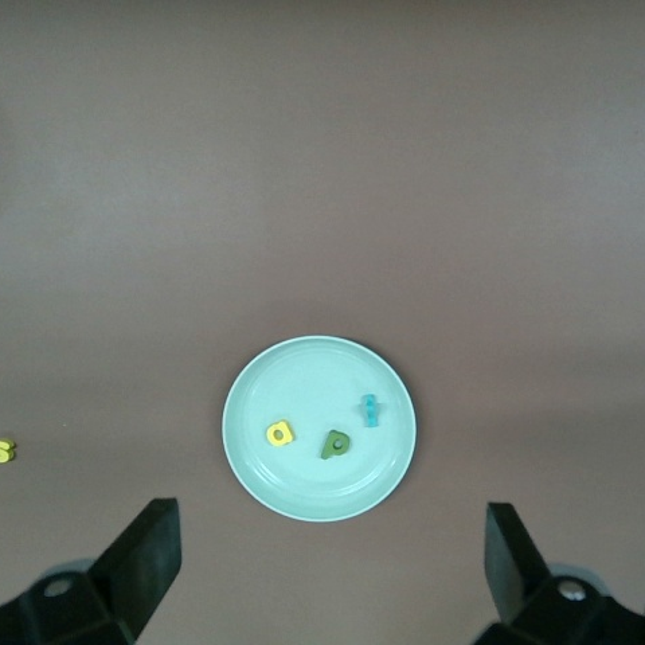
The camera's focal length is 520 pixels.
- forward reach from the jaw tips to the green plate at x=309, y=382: 379 millimetres
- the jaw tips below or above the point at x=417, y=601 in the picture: above
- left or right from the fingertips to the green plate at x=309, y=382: left
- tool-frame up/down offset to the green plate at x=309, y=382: down: 45 millimetres
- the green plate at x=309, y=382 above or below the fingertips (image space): above
